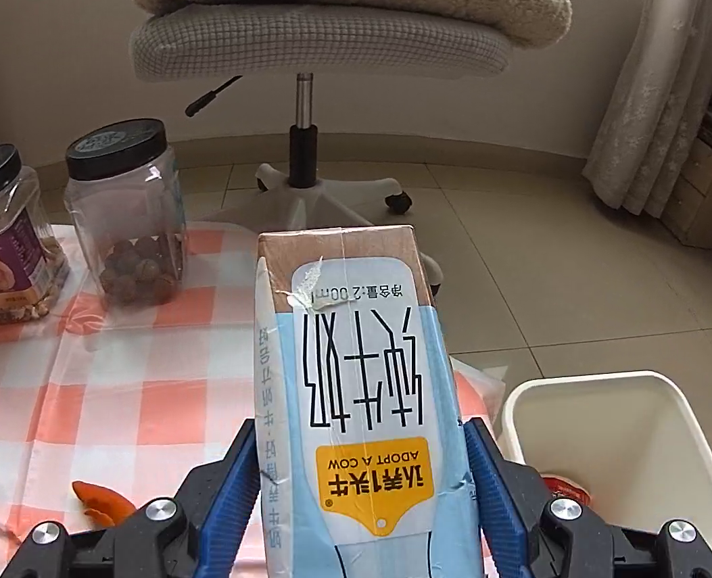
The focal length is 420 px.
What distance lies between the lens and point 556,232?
3.463 ft

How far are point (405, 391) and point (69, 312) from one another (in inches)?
15.34

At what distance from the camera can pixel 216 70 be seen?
0.353 metres

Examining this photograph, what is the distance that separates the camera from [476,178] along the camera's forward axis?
4.045 feet

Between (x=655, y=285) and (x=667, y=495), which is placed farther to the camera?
(x=655, y=285)

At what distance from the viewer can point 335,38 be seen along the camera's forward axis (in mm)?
355

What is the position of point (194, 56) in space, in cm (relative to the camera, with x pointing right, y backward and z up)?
(-15.2, -33.0, 22.3)

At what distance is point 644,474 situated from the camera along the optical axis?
351mm

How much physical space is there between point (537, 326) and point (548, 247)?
1.048 ft

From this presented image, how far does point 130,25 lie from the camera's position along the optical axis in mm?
849

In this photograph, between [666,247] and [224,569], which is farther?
[666,247]

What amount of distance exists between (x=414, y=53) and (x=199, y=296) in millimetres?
335

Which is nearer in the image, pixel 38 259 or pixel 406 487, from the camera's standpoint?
pixel 406 487

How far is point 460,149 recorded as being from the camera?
1265 millimetres

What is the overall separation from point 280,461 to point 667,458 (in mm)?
438

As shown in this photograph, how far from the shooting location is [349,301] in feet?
0.361

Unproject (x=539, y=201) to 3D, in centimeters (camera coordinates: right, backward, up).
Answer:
(55.9, -117.8, 27.9)

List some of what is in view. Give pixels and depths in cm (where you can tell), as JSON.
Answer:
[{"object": "labelled nut jar", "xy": [1, 244]}, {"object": "orange peel scrap", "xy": [103, 501], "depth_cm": 20.9}, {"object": "milk carton", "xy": [366, 406], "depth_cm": 9.7}, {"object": "white trash bin", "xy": [698, 443], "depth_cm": 28.3}, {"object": "office chair", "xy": [319, 41], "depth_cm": 35.2}, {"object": "plainer jar", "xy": [130, 217], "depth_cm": 31.0}]
